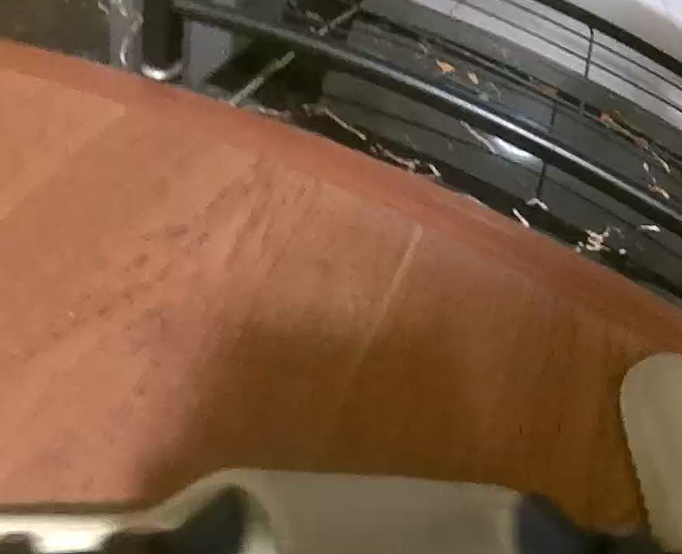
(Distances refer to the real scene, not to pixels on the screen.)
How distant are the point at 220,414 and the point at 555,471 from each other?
0.470ft

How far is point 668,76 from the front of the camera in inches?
23.41

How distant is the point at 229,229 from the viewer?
0.28 meters

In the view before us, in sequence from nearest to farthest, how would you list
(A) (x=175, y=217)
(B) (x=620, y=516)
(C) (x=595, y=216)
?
(B) (x=620, y=516), (A) (x=175, y=217), (C) (x=595, y=216)

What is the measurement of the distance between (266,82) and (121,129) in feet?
0.35

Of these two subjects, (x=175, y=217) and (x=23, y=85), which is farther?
(x=23, y=85)

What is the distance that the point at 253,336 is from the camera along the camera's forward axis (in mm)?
243

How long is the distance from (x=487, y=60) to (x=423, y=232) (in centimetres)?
25.4

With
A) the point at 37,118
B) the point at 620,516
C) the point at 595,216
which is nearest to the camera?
the point at 620,516

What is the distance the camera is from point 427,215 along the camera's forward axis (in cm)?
31.4

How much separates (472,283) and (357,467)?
0.12 m

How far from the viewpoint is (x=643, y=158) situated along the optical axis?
431 mm

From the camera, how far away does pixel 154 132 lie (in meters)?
0.32

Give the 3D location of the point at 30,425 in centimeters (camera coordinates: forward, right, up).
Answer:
(19.7, -12.2, -5.3)

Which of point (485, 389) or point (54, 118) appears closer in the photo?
point (485, 389)

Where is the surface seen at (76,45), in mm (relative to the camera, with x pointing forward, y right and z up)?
(380, -199, 180)

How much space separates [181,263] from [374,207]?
0.353 feet

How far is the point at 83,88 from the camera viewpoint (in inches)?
13.38

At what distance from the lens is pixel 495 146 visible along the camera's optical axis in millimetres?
380

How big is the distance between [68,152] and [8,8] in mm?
254

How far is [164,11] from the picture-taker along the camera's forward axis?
0.32 meters

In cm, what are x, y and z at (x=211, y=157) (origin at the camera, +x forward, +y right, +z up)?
(31.3, -7.2, 6.8)

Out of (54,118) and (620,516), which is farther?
(54,118)
